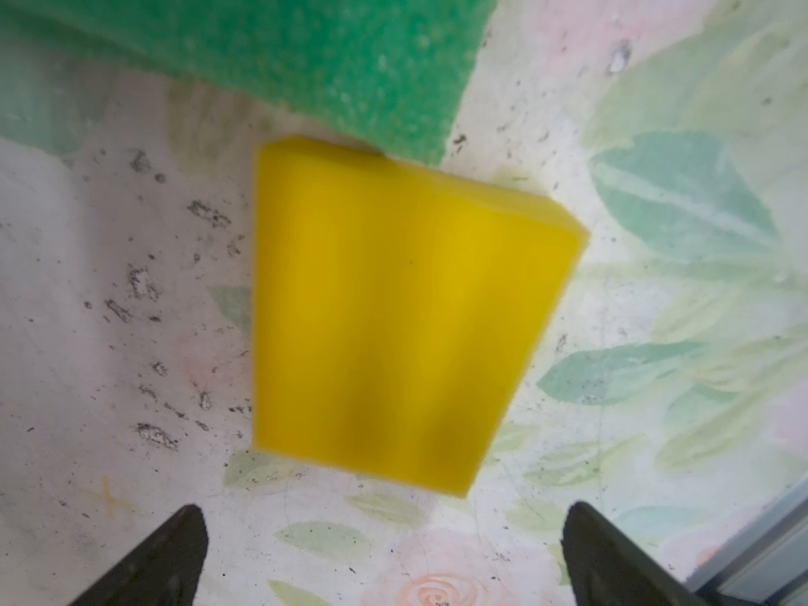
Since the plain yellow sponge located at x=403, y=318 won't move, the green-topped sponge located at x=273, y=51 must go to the right in the image to meet it.
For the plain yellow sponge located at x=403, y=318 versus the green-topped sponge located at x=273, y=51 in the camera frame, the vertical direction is down.
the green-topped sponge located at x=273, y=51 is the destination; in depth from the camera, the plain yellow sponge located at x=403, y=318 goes closer
